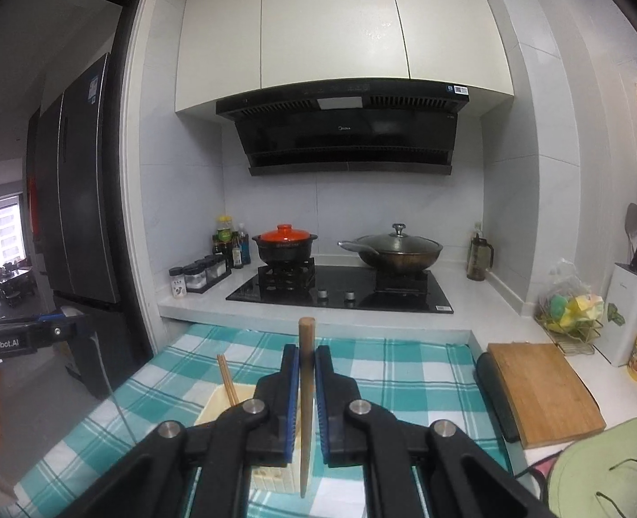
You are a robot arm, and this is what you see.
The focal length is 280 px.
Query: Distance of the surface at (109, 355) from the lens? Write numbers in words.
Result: Ninety-three centimetres
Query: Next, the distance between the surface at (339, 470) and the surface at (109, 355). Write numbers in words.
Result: One hundred sixteen centimetres
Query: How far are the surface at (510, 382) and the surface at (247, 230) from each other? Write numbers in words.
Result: One hundred twenty-five centimetres
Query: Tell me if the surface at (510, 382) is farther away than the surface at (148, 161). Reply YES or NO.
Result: NO
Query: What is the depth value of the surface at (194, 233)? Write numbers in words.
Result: One hundred seven centimetres
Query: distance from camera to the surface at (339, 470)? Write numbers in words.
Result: Thirty-four centimetres
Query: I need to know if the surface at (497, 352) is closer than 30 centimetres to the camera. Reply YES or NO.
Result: NO
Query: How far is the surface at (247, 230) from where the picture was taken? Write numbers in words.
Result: One hundred thirty-three centimetres
